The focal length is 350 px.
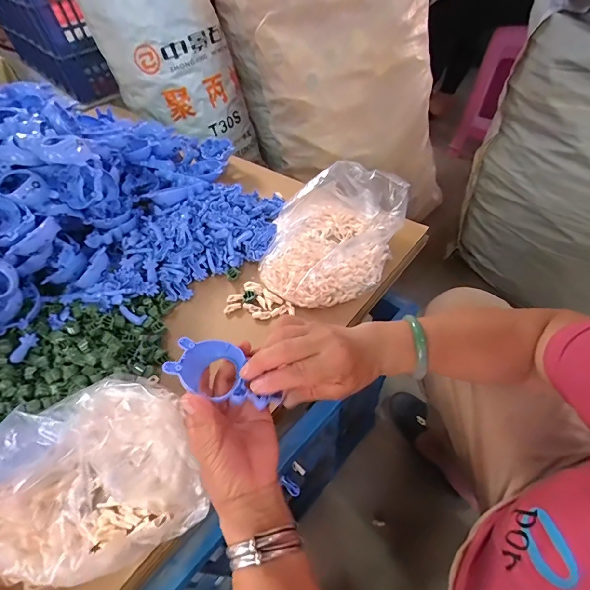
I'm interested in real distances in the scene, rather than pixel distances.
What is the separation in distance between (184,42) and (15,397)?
912mm

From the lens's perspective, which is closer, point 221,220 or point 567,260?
point 221,220

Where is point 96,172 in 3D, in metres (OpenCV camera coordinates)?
(-0.267, -0.164, 0.475)

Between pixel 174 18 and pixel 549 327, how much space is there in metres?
1.034

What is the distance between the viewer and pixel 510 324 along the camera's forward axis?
372 mm

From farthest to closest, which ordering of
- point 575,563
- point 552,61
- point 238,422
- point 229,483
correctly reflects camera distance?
point 552,61 → point 238,422 → point 229,483 → point 575,563

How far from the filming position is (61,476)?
0.272m

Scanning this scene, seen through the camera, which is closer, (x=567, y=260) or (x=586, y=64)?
(x=586, y=64)

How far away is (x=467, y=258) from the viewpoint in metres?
1.031

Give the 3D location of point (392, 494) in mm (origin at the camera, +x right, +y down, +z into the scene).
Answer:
(198, 406, 717)

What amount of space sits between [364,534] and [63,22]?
4.828 feet

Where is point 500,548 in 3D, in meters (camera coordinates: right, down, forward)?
(0.152, 0.189, 0.262)

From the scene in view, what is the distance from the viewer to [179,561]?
0.333 meters

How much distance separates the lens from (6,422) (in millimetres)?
296

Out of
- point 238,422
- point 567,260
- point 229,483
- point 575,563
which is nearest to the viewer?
point 575,563

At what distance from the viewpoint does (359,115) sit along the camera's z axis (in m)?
0.867

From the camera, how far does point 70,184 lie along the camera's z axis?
0.493 meters

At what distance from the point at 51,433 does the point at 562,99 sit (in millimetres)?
867

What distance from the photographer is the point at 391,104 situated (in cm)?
89.0

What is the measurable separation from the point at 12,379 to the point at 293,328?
0.361m

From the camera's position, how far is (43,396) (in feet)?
1.328

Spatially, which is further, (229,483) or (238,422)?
(238,422)

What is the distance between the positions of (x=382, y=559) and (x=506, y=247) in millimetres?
727
